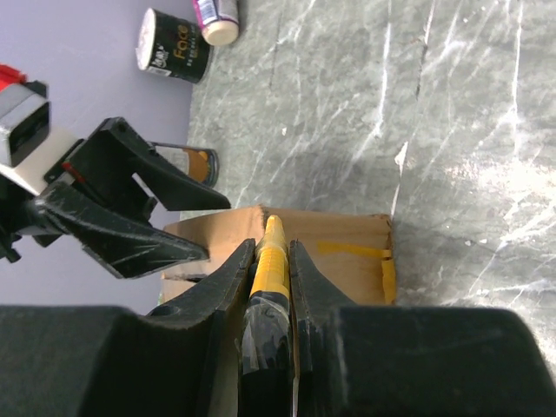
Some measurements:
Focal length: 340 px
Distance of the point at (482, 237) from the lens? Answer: ~24.4 centimeters
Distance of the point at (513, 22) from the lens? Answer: ~23.1 centimeters
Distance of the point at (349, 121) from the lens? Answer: ~34.7 centimeters
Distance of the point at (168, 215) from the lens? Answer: ~71.6 centimeters
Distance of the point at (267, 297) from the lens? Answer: ~8.9 centimeters
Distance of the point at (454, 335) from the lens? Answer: ~3.2 centimeters
